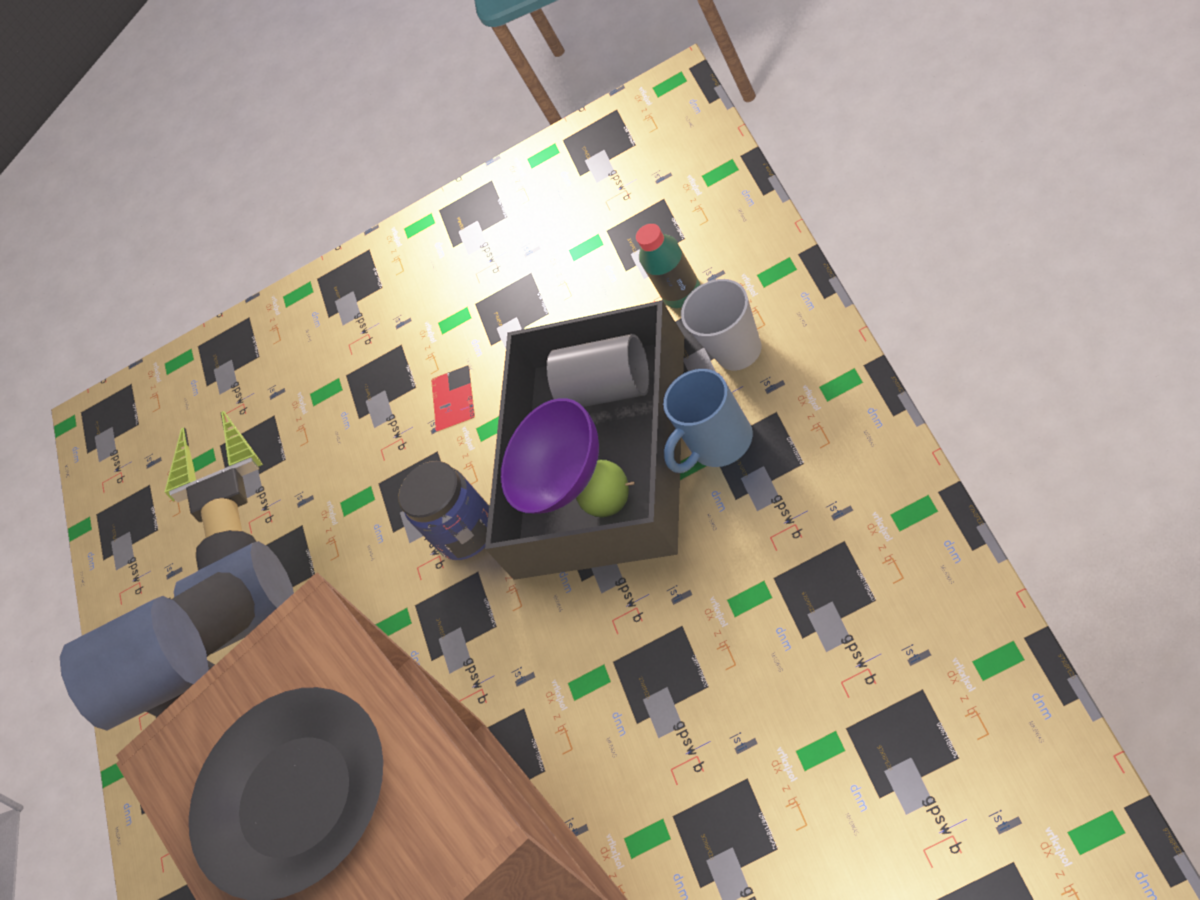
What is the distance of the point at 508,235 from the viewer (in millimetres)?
2211

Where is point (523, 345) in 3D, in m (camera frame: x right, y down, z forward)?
(-0.093, -0.127, 2.025)

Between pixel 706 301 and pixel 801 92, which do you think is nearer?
pixel 706 301

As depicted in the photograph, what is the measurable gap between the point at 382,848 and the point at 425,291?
39.60 inches

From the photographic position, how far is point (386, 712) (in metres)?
1.438

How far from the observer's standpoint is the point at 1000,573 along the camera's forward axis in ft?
5.501

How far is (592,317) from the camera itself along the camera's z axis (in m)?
1.972

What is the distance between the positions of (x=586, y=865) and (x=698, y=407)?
53.3 centimetres

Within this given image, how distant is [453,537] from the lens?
190.6 cm

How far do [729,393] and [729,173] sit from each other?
1.342 ft

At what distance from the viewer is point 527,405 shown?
79.49 inches

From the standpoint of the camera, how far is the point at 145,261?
3966mm

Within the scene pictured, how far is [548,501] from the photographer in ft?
6.139

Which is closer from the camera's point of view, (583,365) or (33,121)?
(583,365)

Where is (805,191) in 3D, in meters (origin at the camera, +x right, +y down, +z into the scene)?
(0.403, -0.507, 3.271)

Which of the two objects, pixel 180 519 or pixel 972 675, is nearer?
pixel 972 675

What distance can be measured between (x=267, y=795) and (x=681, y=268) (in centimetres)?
84.2
